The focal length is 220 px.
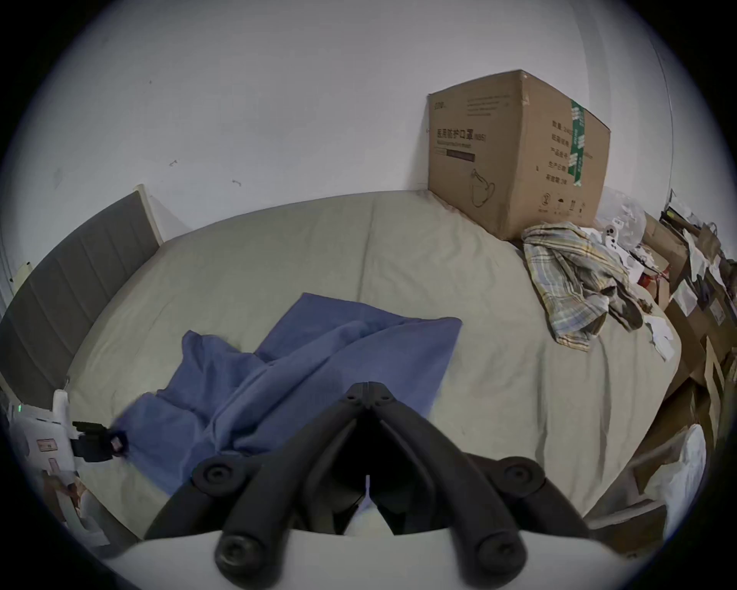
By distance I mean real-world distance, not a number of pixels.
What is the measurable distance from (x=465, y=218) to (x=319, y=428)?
0.748 meters

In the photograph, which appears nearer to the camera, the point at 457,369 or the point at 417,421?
the point at 417,421

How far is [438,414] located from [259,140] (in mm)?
1114

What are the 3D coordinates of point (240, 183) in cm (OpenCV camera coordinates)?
(-60.4, -52.5, 82.5)

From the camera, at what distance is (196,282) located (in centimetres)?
45.4

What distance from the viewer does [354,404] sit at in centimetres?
8.7

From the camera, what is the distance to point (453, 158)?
69.2cm

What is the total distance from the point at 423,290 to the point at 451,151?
67.2 centimetres

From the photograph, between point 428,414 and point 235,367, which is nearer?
point 428,414

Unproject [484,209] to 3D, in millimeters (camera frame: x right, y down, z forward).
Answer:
(366, -271, 588)

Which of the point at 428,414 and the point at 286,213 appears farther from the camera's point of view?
the point at 286,213

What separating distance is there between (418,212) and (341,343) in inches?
22.76

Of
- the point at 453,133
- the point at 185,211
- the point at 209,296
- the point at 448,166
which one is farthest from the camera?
the point at 185,211

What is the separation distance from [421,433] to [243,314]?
0.380 meters

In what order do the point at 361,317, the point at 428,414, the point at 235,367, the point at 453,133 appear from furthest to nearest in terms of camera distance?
the point at 453,133
the point at 361,317
the point at 235,367
the point at 428,414

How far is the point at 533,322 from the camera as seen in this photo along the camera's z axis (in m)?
0.299

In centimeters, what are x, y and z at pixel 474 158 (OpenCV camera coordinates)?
(34.9, -44.9, 56.9)

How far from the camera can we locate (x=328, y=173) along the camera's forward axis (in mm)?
889

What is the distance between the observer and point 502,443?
173 millimetres

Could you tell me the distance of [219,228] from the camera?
784mm

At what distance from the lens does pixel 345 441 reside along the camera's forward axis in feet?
0.223

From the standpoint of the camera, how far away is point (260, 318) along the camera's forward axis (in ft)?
1.125

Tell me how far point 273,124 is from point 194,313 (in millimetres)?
846
